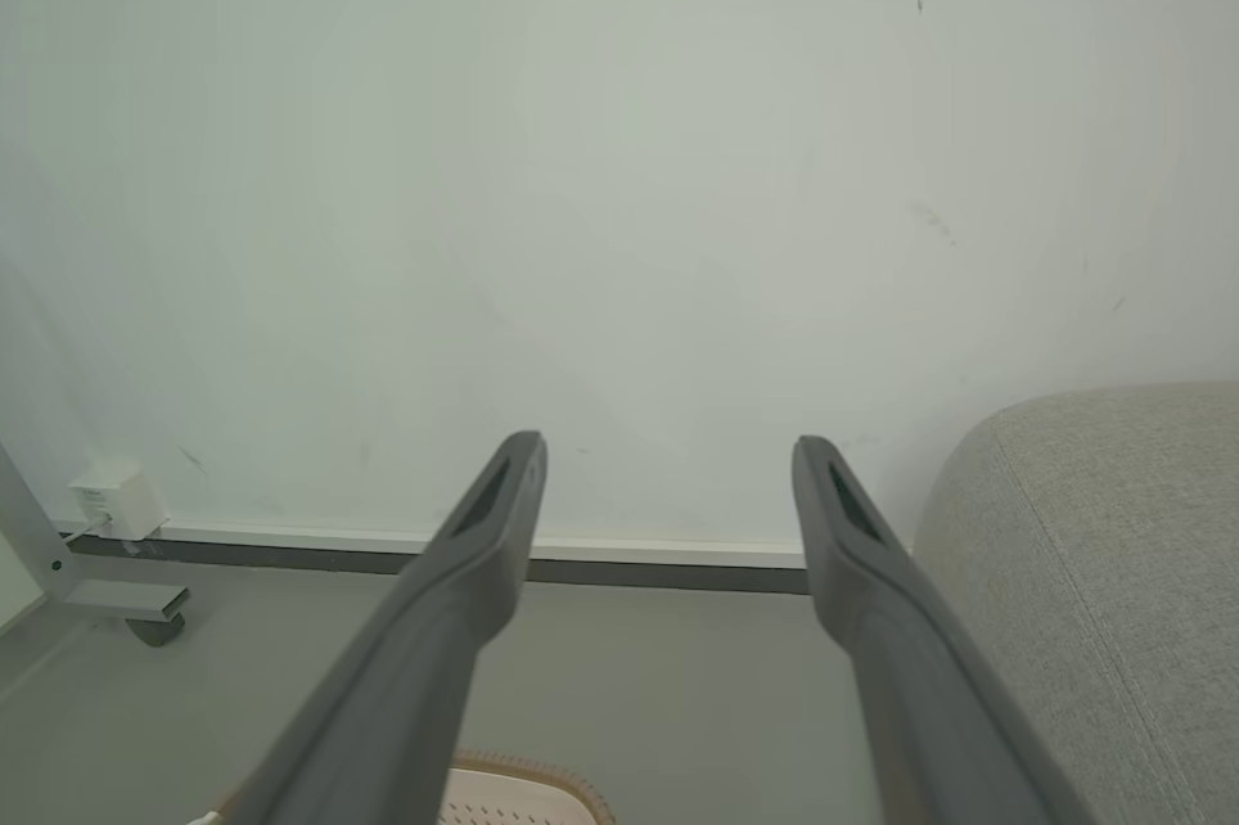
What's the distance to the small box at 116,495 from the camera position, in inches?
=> 31.8 inches
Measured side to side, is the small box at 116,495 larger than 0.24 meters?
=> No
